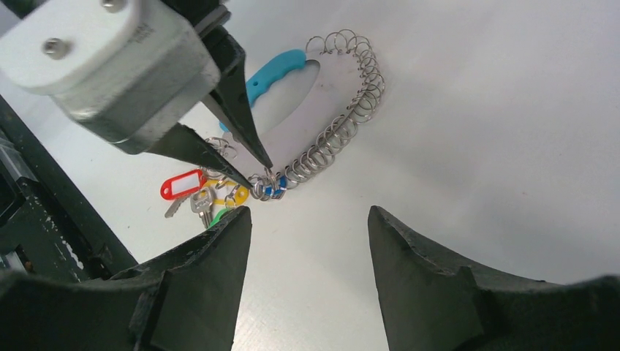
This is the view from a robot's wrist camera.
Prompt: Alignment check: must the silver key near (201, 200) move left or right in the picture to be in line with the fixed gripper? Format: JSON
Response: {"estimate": "right"}

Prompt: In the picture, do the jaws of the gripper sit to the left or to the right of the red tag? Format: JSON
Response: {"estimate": "right"}

